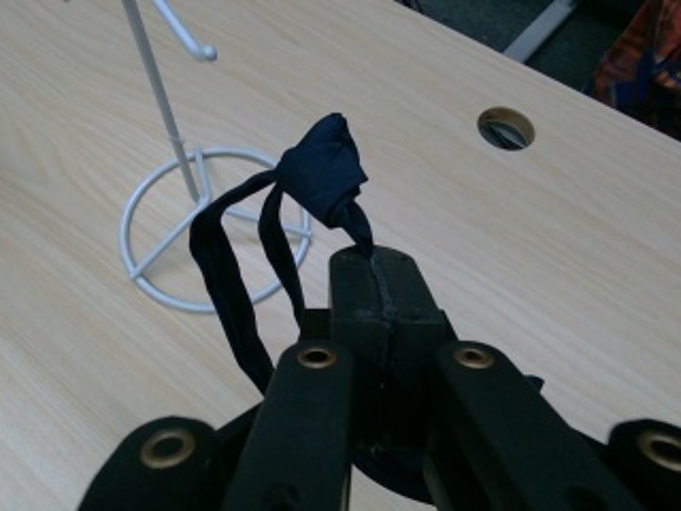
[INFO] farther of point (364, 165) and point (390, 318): point (364, 165)
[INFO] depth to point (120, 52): 16.4 in
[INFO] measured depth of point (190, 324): 11.8 in
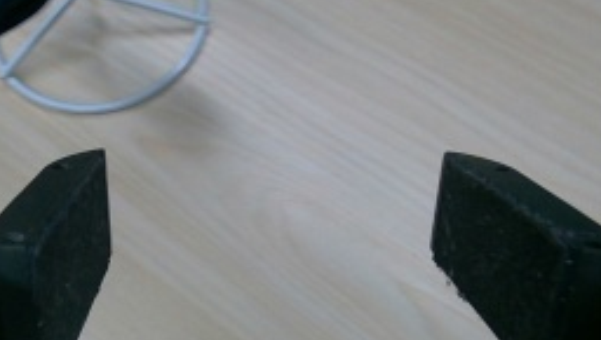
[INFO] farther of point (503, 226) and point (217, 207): point (217, 207)
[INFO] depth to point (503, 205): 3.3 in
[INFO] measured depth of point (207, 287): 10.2 in
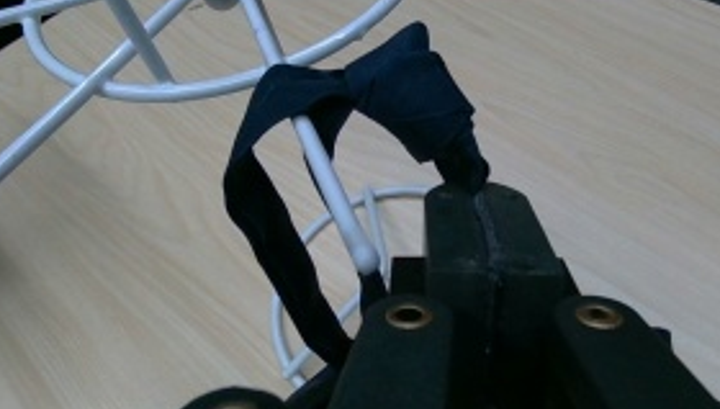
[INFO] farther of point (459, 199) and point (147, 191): point (147, 191)
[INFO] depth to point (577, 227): 11.9 in
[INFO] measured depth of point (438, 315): 2.9 in
